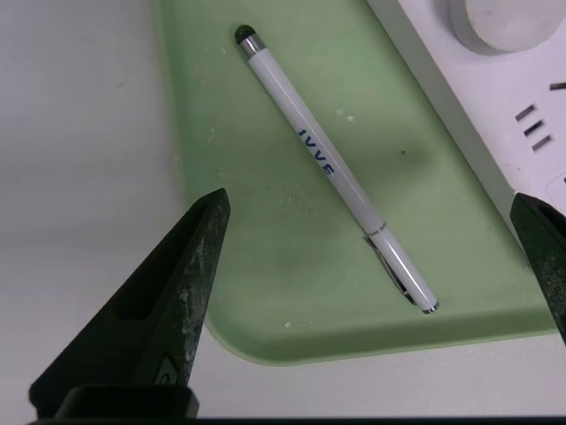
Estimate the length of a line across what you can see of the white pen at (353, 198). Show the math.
Physical size ~ 14.0 cm
Edges: (239, 28), (430, 312)
Apparent size = sqrt((430 - 239)**2 + (312 - 28)**2) = 342 px
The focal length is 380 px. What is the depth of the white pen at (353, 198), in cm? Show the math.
Depth = focal length * physical size / apparent size = 380 * 14.0 / 342 = 15.6 cm
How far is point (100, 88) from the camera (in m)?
0.141
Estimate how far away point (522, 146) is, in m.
0.133
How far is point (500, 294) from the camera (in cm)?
18.3
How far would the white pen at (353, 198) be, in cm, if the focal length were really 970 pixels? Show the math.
Depth = focal length * physical size / apparent size = 970 * 14.0 / 342 = 39.7 cm
